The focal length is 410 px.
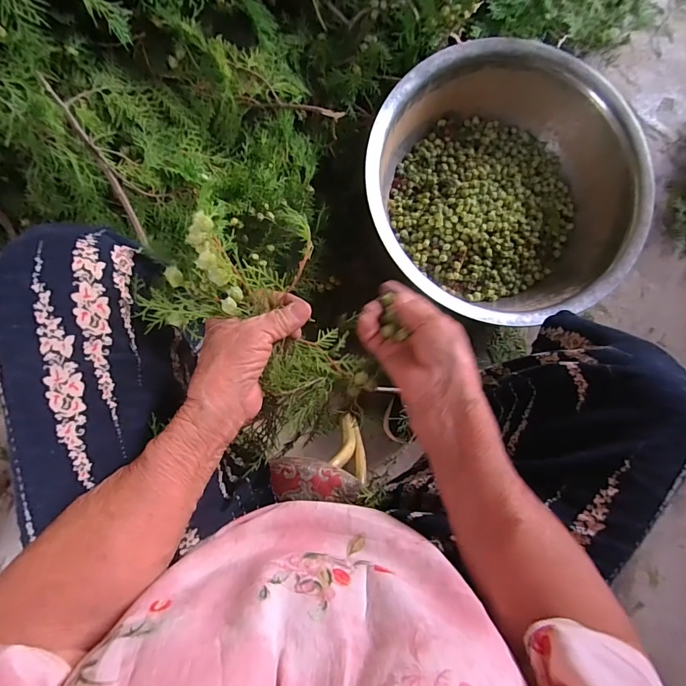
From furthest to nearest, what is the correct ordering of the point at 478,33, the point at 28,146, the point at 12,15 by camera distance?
the point at 478,33 > the point at 28,146 > the point at 12,15

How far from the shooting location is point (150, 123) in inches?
21.64

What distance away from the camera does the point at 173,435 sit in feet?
0.939

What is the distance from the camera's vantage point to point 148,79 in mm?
552

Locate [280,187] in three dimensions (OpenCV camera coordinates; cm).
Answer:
(-9.2, -23.1, 60.6)

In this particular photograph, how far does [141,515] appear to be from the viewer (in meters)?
0.268

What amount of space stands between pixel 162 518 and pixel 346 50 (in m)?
0.701

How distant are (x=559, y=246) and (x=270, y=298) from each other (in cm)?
63.5

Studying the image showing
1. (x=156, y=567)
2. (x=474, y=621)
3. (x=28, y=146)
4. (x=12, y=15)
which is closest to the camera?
(x=474, y=621)

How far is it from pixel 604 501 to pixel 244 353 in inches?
11.93

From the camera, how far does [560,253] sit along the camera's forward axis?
2.465 feet

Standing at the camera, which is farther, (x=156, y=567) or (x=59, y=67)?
(x=59, y=67)

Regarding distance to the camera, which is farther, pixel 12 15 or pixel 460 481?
pixel 12 15

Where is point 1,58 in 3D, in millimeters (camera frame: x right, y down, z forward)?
(-359, -300, 430)

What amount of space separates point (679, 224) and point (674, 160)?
5.52 inches

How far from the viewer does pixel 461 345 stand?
0.329 metres

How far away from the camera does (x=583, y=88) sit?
2.139 ft

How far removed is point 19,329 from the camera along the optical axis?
268 millimetres

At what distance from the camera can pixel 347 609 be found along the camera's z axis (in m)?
0.241

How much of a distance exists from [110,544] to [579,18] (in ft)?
3.453

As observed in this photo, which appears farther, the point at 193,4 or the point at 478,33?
the point at 478,33

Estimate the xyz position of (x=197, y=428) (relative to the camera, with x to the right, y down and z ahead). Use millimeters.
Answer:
(-103, 61, 289)

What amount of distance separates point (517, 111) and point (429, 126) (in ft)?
0.536
